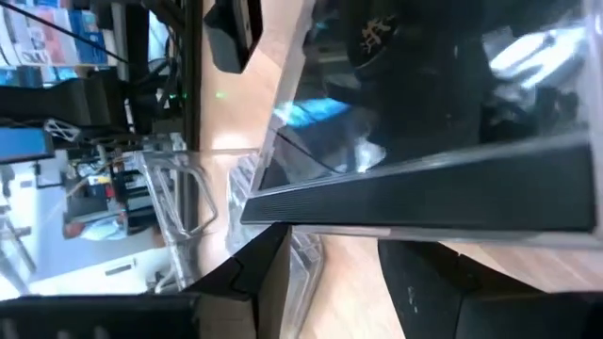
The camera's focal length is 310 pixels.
The surface at 86,325 is at a depth of 1.4 inches.
From the camera's viewpoint, the closer of the surface at 171,104 and the surface at 564,271 is the surface at 564,271.
Of the surface at 237,161 and the surface at 525,280, the one nearer the lens is the surface at 525,280.
The camera depth at the surface at 65,137 is 14.9 inches.
